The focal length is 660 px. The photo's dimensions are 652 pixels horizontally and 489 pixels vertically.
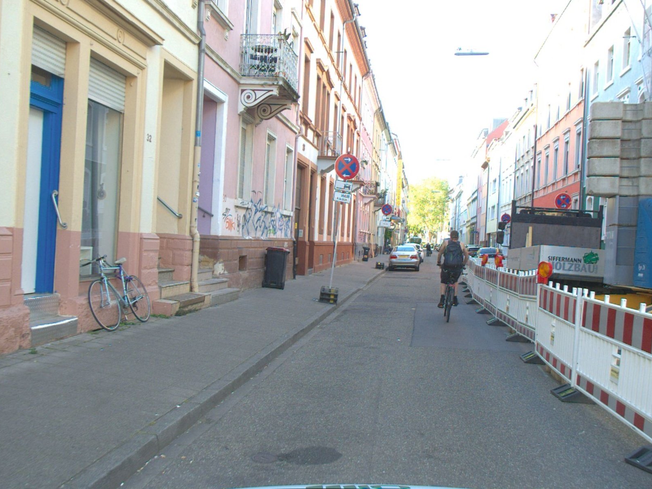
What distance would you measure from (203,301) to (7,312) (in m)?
5.10

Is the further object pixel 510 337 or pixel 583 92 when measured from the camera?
pixel 583 92

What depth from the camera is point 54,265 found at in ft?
26.3

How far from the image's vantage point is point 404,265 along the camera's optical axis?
124ft

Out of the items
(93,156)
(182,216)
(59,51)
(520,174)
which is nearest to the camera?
(59,51)

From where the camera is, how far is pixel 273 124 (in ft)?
59.8

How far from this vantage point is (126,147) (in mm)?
9632

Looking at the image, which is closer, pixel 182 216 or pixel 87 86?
pixel 87 86

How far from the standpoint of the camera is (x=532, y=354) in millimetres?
8864

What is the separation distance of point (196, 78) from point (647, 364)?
9060 millimetres

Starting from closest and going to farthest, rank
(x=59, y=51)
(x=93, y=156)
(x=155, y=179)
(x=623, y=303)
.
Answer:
1. (x=623, y=303)
2. (x=59, y=51)
3. (x=93, y=156)
4. (x=155, y=179)

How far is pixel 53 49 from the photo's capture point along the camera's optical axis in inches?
304

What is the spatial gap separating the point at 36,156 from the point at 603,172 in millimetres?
8433

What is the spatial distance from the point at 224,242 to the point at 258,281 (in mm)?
3032

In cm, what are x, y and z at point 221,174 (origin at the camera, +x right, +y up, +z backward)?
(-219, 139, -1376)

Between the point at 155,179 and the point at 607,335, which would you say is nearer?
the point at 607,335

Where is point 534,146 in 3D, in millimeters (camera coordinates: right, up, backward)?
(14695, 6625, -46468)

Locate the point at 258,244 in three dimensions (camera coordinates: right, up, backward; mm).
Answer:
(-1723, -6, -16822)

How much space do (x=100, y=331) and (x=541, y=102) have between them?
42021mm

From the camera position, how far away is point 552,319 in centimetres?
821

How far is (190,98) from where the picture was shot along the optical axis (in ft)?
38.6

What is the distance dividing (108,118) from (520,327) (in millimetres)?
7265

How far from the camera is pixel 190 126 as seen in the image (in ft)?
38.7
